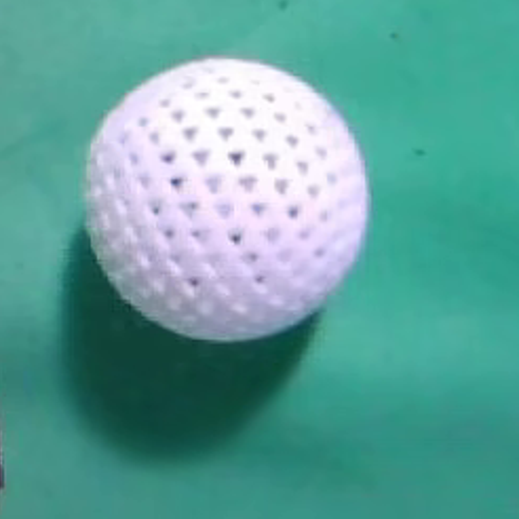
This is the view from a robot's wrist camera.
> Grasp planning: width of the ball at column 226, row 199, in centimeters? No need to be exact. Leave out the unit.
4
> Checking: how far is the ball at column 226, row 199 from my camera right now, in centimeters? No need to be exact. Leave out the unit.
13
